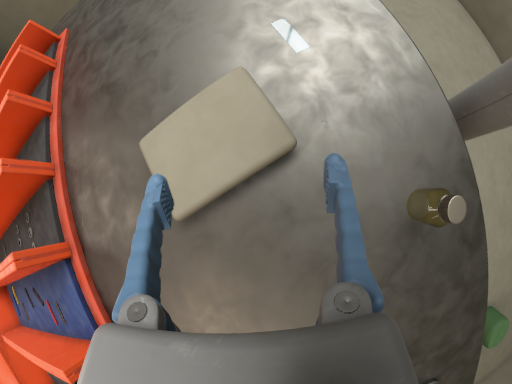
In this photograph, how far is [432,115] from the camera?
26.9 cm

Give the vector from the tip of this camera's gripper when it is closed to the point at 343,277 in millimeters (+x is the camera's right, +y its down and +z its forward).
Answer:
(43, 44, -98)

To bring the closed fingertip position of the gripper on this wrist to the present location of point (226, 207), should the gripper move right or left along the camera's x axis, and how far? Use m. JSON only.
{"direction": "left", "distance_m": 0.036}

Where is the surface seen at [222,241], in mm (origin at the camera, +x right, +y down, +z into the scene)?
(-51, 76, 332)

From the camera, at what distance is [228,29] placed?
33.2cm

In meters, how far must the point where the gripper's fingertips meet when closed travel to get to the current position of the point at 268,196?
0.146

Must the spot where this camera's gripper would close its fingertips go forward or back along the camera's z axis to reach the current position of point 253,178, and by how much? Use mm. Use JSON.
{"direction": "forward", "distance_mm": 147}

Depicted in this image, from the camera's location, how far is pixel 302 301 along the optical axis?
30.9 cm

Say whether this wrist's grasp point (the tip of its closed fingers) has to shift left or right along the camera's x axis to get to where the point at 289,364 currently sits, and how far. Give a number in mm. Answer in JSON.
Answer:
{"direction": "right", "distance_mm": 17}

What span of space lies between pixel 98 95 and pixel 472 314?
0.936 m

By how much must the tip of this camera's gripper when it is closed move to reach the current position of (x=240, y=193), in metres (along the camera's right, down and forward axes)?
(-0.014, 0.012, 0.150)

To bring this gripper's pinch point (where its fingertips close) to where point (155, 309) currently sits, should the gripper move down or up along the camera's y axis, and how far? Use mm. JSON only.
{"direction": "down", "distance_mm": 53}

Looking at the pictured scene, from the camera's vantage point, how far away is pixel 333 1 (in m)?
0.295

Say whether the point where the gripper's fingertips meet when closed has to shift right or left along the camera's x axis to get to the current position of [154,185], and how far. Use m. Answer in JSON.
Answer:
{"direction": "left", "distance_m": 0.068}

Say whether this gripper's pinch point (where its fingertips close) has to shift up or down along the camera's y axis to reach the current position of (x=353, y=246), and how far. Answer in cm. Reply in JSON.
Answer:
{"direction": "down", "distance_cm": 3.4}

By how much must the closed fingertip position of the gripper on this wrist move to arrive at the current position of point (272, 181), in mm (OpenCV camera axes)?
(32, -5, 141)

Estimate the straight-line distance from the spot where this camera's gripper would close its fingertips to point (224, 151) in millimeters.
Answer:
142

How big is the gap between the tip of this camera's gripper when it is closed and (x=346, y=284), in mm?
121

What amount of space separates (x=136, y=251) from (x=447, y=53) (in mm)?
1756

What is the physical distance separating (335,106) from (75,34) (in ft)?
2.761
